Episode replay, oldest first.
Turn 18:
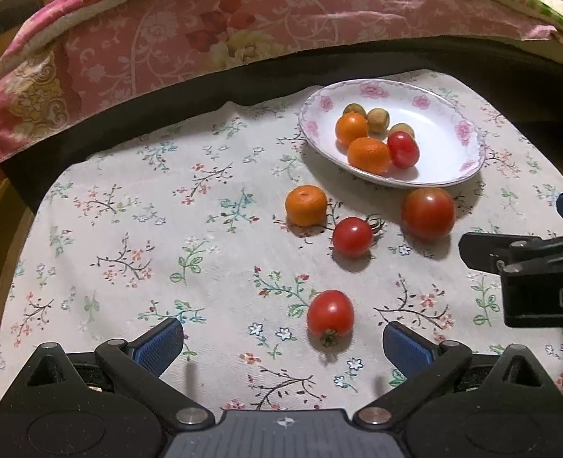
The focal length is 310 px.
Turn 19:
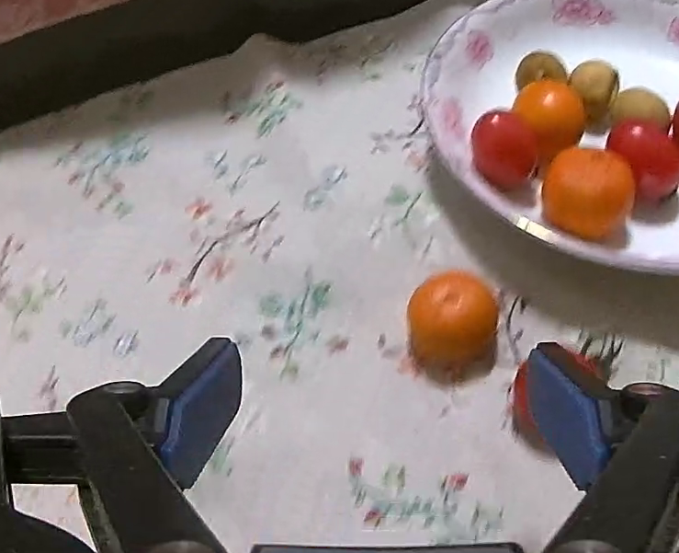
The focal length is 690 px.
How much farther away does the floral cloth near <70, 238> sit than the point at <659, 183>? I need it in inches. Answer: 1.8
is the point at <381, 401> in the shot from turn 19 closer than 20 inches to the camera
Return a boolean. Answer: True
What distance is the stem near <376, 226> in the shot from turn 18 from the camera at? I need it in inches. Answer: 8.9
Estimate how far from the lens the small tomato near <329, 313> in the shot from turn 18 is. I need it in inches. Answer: 6.8
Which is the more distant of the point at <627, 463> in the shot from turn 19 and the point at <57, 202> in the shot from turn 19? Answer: point at <57, 202> in the shot from turn 19
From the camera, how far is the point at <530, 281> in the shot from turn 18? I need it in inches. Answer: 2.7
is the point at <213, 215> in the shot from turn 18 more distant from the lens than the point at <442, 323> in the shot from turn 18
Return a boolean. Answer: True
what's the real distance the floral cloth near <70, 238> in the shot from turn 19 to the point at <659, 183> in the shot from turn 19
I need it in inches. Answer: 9.9
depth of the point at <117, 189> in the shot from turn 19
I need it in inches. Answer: 12.0
